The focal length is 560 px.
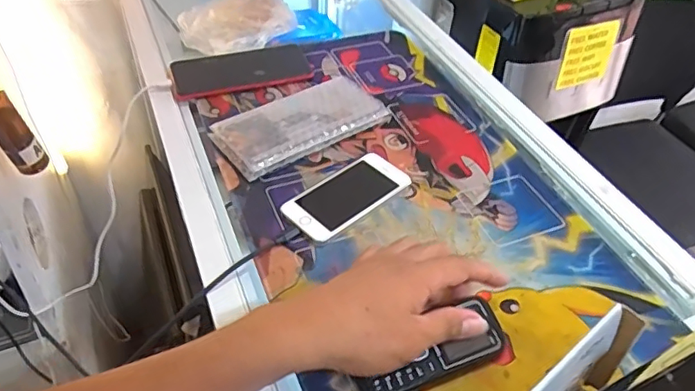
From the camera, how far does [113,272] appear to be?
1220 mm

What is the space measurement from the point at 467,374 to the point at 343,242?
0.15m

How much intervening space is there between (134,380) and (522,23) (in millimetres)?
847

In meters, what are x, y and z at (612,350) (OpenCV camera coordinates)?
(0.172, 0.100, 0.360)

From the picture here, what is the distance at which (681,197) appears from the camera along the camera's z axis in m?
1.70

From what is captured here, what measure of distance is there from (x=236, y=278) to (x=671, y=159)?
5.493 ft

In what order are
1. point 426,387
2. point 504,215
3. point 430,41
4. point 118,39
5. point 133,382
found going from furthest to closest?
point 118,39 → point 430,41 → point 504,215 → point 426,387 → point 133,382

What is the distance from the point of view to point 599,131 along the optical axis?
178.6cm

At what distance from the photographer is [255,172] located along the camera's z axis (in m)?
0.53

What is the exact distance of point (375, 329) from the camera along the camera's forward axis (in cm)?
34.8

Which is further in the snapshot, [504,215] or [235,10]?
[235,10]

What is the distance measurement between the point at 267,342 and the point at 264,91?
36.5cm

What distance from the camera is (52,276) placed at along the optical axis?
0.75 metres

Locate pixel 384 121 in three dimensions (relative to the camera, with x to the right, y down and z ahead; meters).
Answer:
(0.040, -0.081, 0.606)

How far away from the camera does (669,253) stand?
534 mm

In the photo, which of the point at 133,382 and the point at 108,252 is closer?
the point at 133,382

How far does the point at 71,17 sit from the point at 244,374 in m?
0.84

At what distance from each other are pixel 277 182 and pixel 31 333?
1.407 ft

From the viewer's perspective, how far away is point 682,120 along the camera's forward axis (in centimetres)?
188.7

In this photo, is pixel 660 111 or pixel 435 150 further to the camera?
pixel 660 111

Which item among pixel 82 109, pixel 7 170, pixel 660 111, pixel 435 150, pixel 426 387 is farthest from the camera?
pixel 660 111

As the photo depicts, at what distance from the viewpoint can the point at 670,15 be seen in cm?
164.4

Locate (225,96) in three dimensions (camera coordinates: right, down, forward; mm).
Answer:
(-138, -112, 628)
